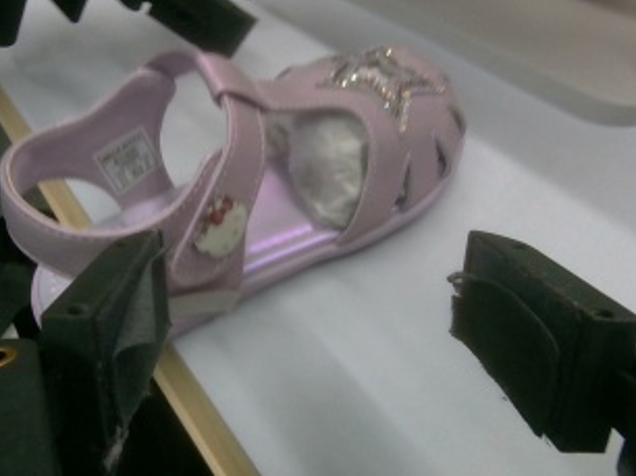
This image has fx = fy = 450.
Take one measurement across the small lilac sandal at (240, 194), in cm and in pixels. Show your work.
Actual size ≈ 8.1 cm
Opposite edges: (174, 53), (280, 279)
Apparent size = √((280 - 174)² + (279 - 53)²) = 250 px
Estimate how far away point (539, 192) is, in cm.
18.7
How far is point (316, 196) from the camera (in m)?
0.156
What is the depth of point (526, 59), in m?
0.234
